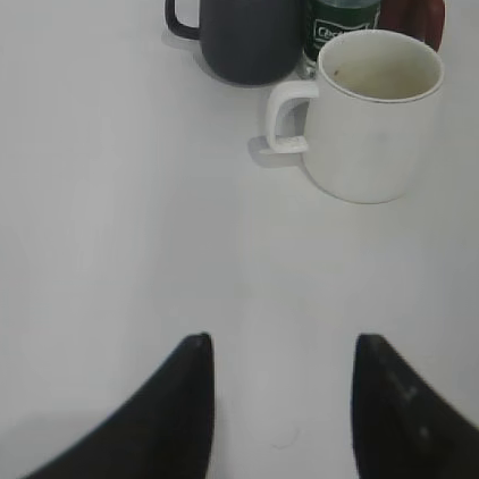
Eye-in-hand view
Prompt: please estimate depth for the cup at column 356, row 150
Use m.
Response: 0.362 metres

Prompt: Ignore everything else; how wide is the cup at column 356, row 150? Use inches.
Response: 3.8 inches

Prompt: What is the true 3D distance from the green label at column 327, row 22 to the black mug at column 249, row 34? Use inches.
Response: 2.4 inches

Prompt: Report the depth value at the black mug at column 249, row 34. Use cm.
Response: 44.5 centimetres

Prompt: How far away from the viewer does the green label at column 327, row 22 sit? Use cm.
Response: 43.7 centimetres

